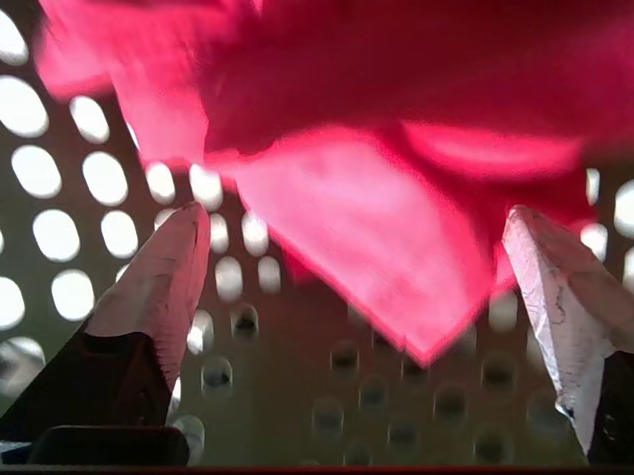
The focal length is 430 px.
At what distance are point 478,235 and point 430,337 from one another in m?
0.052

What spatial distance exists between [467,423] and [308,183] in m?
0.126

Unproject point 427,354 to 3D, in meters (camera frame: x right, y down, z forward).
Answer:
(0.051, 0.054, 0.199)

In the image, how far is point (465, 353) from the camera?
199 millimetres

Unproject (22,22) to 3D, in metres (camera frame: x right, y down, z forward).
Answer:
(-0.101, -0.074, 0.147)

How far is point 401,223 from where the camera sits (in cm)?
17.6

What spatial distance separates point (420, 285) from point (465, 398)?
0.188ft

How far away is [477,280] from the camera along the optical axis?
17.2 centimetres

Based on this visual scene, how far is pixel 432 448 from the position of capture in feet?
0.619

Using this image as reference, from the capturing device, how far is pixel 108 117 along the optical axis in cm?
17.0

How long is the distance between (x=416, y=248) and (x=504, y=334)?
6.3 cm

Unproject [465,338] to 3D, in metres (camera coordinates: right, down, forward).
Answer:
(0.070, 0.048, 0.202)

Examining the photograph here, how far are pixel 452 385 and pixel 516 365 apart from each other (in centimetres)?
3.0

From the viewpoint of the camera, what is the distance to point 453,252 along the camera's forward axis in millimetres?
170

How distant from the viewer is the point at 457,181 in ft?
0.551

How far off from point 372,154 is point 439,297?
67 millimetres

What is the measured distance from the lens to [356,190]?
17.7 centimetres

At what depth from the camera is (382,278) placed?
19.3cm
